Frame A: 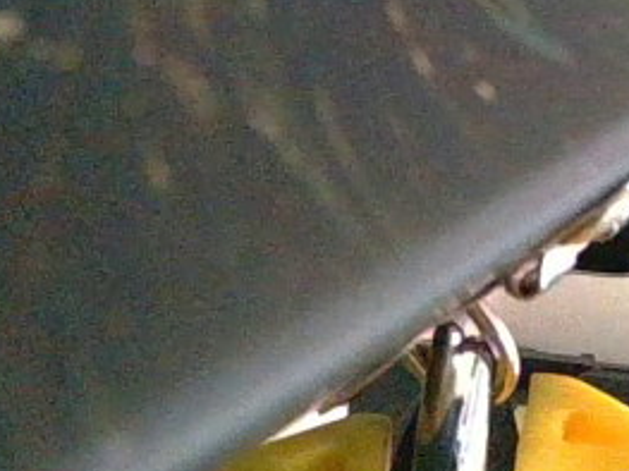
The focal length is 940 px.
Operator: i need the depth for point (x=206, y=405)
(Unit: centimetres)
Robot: about 5.2 centimetres
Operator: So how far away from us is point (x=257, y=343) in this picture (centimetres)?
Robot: about 5.3 centimetres
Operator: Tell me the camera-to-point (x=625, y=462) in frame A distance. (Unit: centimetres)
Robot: about 7.7 centimetres
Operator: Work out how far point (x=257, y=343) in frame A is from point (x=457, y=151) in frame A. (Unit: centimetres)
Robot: about 1.8 centimetres
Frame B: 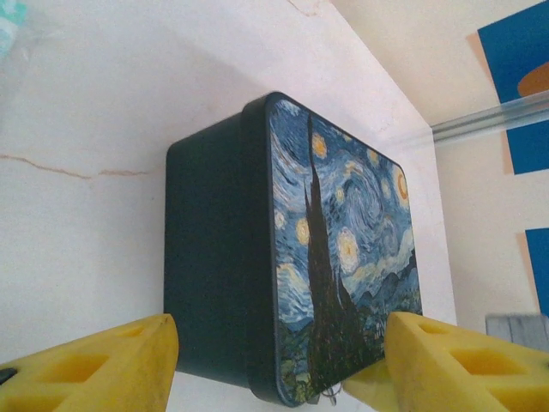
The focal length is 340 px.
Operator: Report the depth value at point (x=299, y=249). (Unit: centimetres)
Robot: about 14.3 centimetres
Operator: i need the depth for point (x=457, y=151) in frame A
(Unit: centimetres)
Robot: about 6.1 centimetres
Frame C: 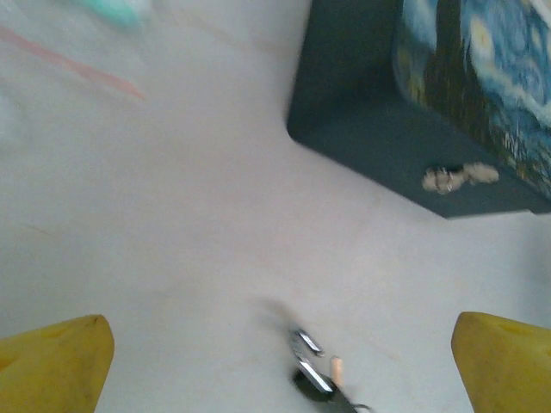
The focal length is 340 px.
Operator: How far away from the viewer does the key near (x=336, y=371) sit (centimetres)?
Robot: about 18.5 centimetres
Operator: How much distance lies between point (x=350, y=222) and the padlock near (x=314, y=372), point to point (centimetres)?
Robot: about 8.7 centimetres
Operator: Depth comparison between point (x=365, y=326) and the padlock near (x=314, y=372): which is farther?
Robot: point (x=365, y=326)
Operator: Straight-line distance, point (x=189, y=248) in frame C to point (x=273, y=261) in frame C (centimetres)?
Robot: about 4.4 centimetres
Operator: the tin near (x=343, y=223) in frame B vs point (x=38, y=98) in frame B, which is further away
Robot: the tin near (x=343, y=223) in frame B
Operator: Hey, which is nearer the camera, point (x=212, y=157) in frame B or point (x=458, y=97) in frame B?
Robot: point (x=212, y=157) in frame B
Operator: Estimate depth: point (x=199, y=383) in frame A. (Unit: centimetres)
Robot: about 5.2 centimetres
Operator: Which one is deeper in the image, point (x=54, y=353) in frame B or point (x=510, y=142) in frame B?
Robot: point (x=510, y=142) in frame B
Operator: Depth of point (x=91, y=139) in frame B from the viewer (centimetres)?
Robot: about 15.7 centimetres
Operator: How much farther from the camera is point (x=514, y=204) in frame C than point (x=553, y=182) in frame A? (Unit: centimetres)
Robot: 13.6 centimetres
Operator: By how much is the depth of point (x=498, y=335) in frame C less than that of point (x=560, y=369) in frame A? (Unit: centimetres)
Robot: 10.6 centimetres
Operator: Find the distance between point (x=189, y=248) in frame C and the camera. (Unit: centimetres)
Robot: about 14.9 centimetres
